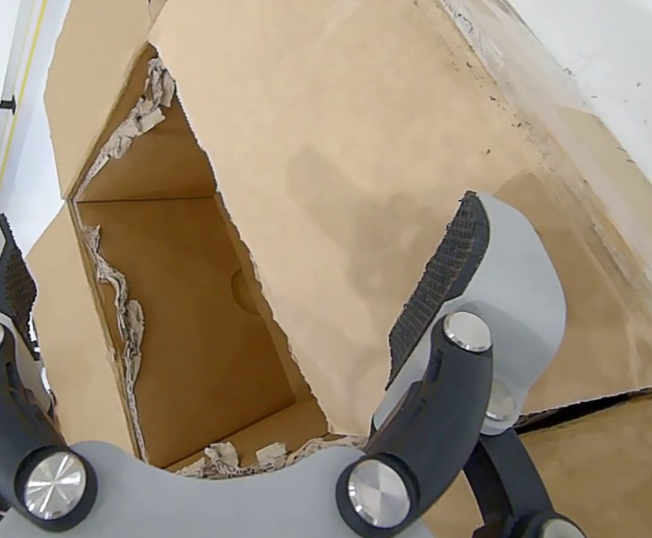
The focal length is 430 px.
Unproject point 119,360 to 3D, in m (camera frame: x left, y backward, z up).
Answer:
(0.157, -0.316, -0.071)

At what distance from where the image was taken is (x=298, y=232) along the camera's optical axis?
14.4 centimetres

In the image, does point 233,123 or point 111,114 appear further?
point 111,114

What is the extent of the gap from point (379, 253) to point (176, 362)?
265mm

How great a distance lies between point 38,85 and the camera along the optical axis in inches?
97.87

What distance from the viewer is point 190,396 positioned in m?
0.341

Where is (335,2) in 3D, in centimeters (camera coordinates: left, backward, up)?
(-0.3, -12.0, 7.9)

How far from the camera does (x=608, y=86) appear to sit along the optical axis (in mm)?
231

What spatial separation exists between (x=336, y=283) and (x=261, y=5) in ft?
0.318

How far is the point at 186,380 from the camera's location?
0.343 m

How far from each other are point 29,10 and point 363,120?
3.451m

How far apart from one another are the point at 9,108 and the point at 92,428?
12.172ft

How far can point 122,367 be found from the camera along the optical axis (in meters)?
0.317

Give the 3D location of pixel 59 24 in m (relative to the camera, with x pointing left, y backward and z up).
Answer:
(1.578, -2.114, 1.431)

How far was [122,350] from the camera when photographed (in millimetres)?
319

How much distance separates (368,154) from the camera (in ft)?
0.407

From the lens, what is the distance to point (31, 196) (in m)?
2.821

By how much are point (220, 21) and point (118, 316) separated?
255mm

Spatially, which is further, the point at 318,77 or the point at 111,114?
the point at 111,114

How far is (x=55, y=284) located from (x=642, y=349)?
1.318ft
